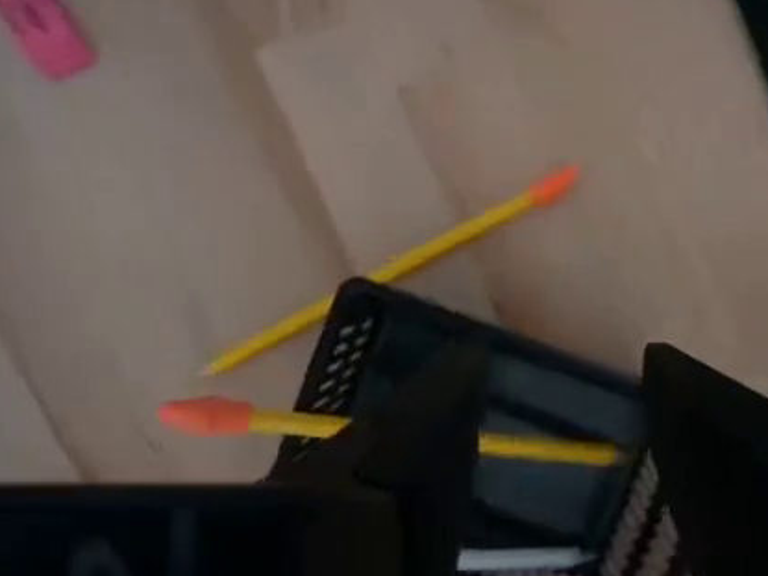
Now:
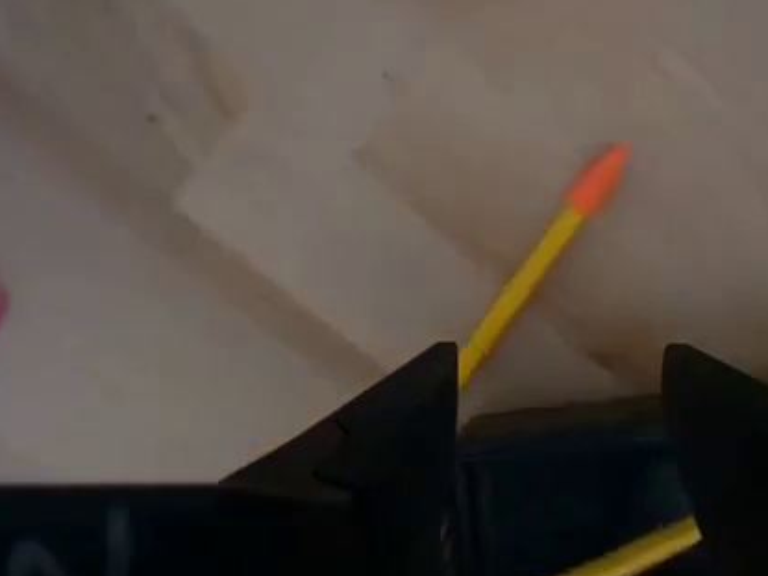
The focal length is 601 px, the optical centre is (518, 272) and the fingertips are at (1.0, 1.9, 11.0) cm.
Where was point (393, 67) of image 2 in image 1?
[453, 43]
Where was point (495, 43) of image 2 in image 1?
[529, 64]
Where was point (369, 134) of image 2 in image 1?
[415, 78]
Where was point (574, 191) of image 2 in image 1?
[533, 186]
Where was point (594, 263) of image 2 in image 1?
[523, 238]
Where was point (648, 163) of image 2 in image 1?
[589, 188]
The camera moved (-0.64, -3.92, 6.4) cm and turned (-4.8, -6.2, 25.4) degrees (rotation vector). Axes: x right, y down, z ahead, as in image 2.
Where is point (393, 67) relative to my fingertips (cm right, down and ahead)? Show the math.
Match in image 1: (453, 43)
Lens distortion: small
Corrected for the turn = (453, 43) rotated by (4.8, 6.2, -25.4) degrees = (411, 26)
Parallax in y = 26 - 67 = -41 px
Pixels from centre = 26 - 272 = -246 px
Depth = (focal length * move down - pixels from centre * move ahead) / parallax = (601 * (-3.92) - (-246) * 6.4) / (-41) = (-2355.92 - (-1574.4)) / (-41) = -781.52 / (-41) = 19.1 cm
Right of the camera = (x - centre x) * depth / focal length = (393 - 518) * 19.1 / 601 = -4.0 cm
Down from the camera = (y - centre y) * depth / focal length = (67 - 272) * 19.1 / 601 = -6.5 cm
Offset = (right, down, depth) - fingertips = (-4.0, -6.5, 19.1) - (1.0, 1.9, 11.0) = (-5.0, -8.4, 8.1) cm
If I closed now, would that point be between the fingertips? no
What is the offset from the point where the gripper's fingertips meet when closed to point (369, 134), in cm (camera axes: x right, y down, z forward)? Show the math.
Match in image 1: (415, 78)
Lens distortion: small
Corrected for the turn = (415, 78) rotated by (4.8, 6.2, -25.4) degrees = (393, 77)
Parallax in y = 77 - 134 = -57 px
Pixels from centre = 77 - 272 = -195 px
Depth = (focal length * move down - pixels from centre * move ahead) / parallax = (601 * (-3.92) - (-195) * 6.4) / (-57) = (-2355.92 - (-1248)) / (-57) = -1107.92 / (-57) = 19.4 cm
Right of the camera = (x - centre x) * depth / focal length = (369 - 518) * 19.4 / 601 = -4.8 cm
Down from the camera = (y - centre y) * depth / focal length = (134 - 272) * 19.4 / 601 = -4.5 cm
Offset = (right, down, depth) - fingertips = (-4.8, -4.5, 19.4) - (1.0, 1.9, 11.0) = (-5.8, -6.4, 8.4) cm
If I closed now, would that point be between the fingertips? no
